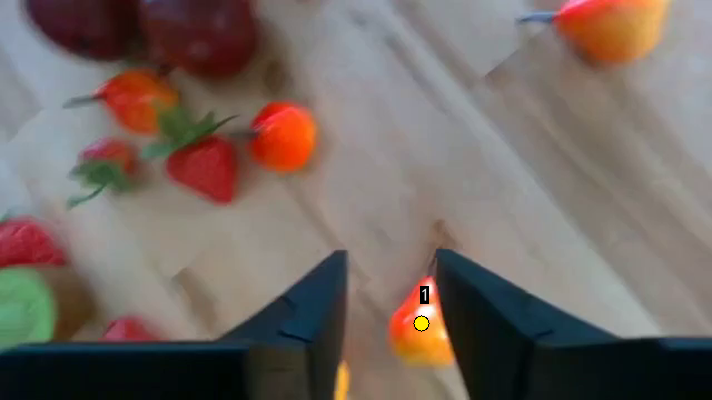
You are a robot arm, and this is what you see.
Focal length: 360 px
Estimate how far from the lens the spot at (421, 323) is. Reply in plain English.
14.5cm, roughly.

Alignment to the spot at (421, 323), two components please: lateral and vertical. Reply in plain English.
That's 1.3cm right and 4.1cm down.

